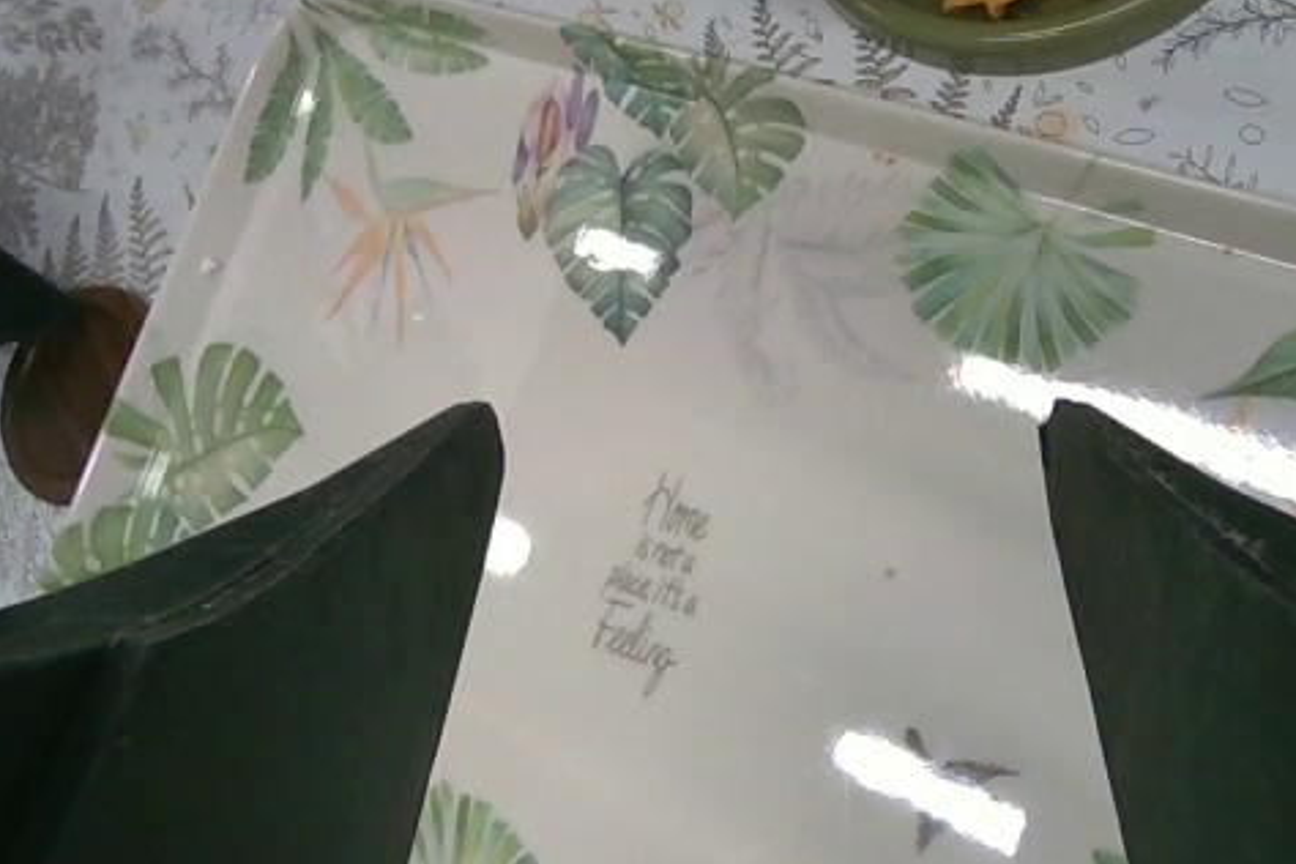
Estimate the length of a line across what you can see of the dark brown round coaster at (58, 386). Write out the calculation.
Physical span ≈ 8.5 cm
Edge pixels: (21, 483), (98, 287)
Span in pixels = √((98 - 21)² + (483 - 287)²) = 211 px
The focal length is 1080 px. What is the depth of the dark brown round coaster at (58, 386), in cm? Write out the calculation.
Depth = focal length · physical span / span in pixels = 1080 · 8.5 / 211 = 43.5 cm
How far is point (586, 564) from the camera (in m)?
0.339
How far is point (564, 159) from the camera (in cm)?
37.5
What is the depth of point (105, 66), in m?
0.476
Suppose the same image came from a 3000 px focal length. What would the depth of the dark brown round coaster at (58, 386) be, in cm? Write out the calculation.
Depth = focal length · physical span / span in pixels = 3000 · 8.5 / 211 = 120.9 cm
